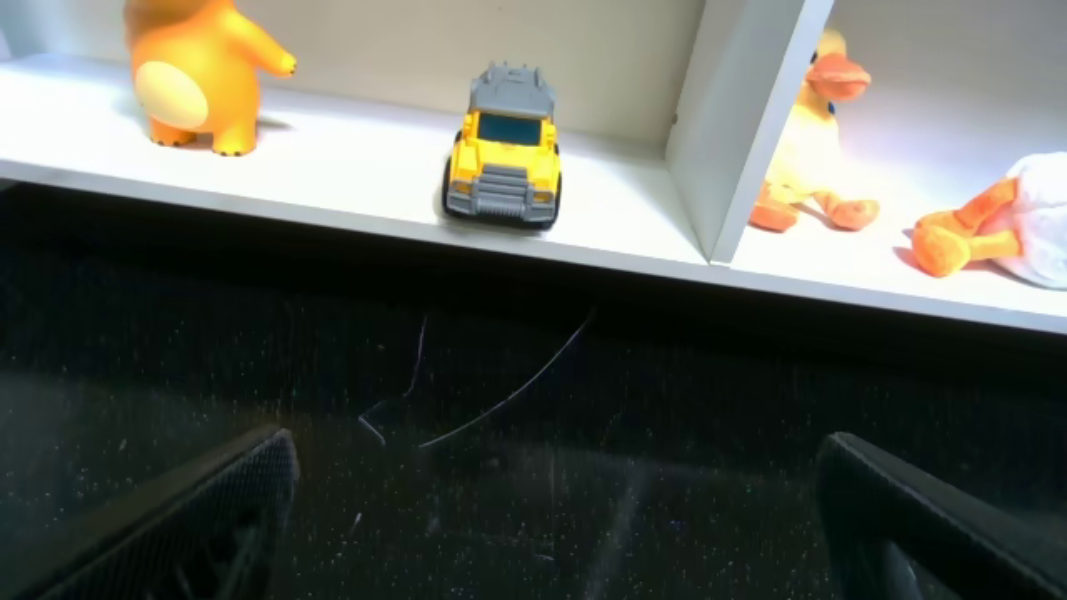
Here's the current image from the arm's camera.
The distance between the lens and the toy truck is 10.5in.
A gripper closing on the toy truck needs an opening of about 2.0in.
